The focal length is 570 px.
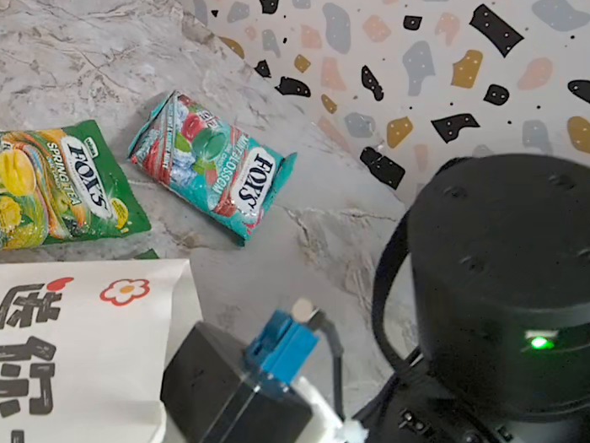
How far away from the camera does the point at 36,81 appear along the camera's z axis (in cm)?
55.7

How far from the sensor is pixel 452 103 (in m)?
0.736

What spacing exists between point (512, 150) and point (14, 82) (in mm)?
544

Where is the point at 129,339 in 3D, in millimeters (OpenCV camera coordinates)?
(-47, 32, 157)

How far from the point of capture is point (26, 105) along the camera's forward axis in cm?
53.1

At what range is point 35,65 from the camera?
56.8 cm

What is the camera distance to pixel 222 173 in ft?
1.855

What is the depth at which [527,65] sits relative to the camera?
68.9 centimetres

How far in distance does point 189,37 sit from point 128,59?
4.30 inches

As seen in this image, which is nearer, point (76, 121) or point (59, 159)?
point (59, 159)

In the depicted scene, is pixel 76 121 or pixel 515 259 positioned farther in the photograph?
pixel 76 121

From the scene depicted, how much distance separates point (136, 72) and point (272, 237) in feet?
0.787

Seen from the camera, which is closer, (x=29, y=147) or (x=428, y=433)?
(x=428, y=433)

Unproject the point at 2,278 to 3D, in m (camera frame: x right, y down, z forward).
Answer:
(-0.101, 0.020, 0.181)

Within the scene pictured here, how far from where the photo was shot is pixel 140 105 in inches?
24.22

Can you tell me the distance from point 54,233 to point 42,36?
283mm

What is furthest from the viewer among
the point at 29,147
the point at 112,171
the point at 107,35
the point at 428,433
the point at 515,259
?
the point at 107,35

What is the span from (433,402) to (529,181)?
0.084 m

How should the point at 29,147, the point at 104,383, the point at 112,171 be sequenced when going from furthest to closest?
the point at 112,171
the point at 29,147
the point at 104,383

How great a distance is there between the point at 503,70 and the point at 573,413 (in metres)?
0.533

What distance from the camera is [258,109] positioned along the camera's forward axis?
709 millimetres

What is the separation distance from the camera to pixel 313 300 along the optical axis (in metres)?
0.576

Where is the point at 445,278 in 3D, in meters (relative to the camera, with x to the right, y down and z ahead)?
(0.039, 0.015, 0.190)
